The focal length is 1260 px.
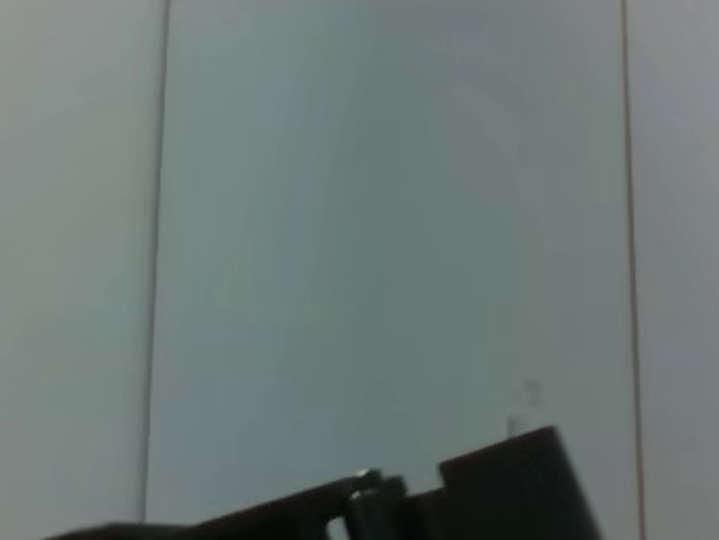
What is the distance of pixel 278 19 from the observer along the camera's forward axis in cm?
83.7

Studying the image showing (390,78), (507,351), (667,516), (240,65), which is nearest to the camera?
(667,516)

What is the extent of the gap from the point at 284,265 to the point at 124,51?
243mm

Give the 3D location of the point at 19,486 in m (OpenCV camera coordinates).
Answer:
(-0.224, 0.143, 0.821)

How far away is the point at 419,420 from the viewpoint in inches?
26.71

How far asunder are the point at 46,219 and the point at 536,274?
0.381 meters

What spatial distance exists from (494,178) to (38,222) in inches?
13.74

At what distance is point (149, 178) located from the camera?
2.996ft

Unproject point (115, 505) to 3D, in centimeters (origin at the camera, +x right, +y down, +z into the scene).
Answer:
(-16.7, 16.2, 85.7)

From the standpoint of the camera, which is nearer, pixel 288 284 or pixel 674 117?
pixel 674 117

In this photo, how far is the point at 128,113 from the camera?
35.92 inches

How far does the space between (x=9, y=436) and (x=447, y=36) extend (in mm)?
385

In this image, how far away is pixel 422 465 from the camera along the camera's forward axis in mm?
672

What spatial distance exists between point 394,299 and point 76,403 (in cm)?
26.8

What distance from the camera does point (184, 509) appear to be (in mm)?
825

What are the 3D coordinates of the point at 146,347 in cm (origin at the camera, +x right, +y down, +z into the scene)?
(-15.1, 5.5, 88.9)

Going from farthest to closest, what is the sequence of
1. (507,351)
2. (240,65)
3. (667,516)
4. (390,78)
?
(240,65) → (390,78) → (507,351) → (667,516)

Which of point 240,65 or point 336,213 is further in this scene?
point 240,65

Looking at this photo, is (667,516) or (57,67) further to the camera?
(57,67)

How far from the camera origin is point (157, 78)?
93.2 cm

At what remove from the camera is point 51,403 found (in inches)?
33.13

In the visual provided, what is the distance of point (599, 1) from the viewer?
24.99 inches
